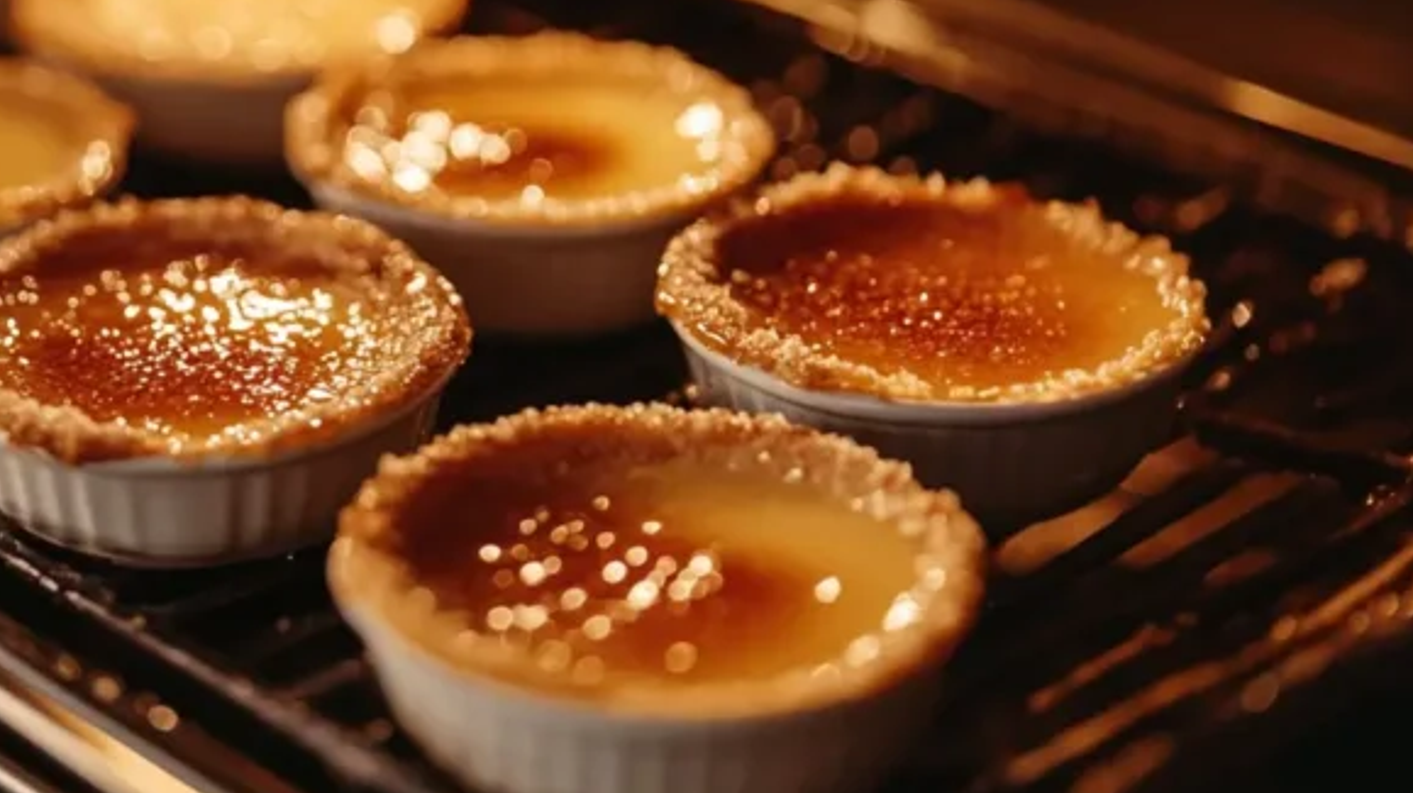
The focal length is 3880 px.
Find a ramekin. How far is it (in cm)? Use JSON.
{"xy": [686, 725], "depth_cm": 58.8}
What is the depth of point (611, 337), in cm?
76.8
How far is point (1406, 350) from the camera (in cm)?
73.2
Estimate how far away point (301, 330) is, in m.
0.724
